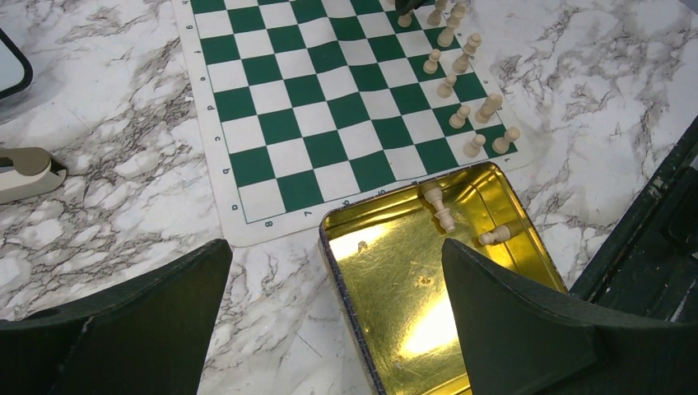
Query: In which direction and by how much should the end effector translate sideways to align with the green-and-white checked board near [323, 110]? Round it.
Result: 2 centimetres to the left
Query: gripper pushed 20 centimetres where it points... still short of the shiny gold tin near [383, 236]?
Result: Nope
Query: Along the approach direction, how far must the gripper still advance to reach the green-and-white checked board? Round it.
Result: ~23 centimetres
